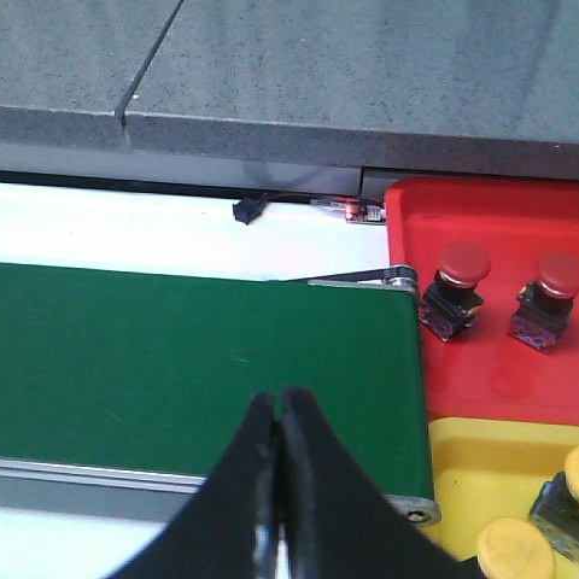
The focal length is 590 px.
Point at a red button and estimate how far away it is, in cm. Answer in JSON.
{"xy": [465, 262], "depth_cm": 42.8}
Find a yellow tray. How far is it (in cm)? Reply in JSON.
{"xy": [493, 465], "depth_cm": 39.6}
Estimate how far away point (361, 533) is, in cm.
6.8
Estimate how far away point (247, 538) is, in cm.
6.7
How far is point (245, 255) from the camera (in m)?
0.546
